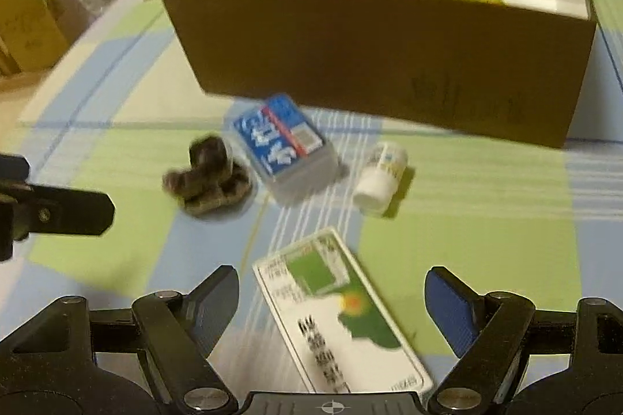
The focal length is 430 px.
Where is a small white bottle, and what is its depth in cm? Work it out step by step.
Pixel: (380, 179)
Edges: (366, 213), (393, 142)
Size in pixels = sqrt((393 - 366)**2 + (213 - 142)**2) = 76 px
Real size ~ 5.3 cm
Distance = focal length * real size / size in pixels = 430 * 5.3 / 76 = 30.0 cm
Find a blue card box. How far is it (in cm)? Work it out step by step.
Pixel: (281, 141)
Edges: (254, 170), (317, 129)
Size in pixels = sqrt((317 - 254)**2 + (170 - 129)**2) = 75 px
Real size ~ 5.5 cm
Distance = focal length * real size / size in pixels = 430 * 5.5 / 75 = 31.5 cm
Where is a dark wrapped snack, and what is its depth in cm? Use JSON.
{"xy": [210, 179], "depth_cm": 30.1}
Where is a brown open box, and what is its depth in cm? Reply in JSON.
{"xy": [391, 67], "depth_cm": 30.8}
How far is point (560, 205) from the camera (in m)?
0.272
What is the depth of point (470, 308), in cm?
9.6
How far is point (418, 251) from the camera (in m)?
0.272
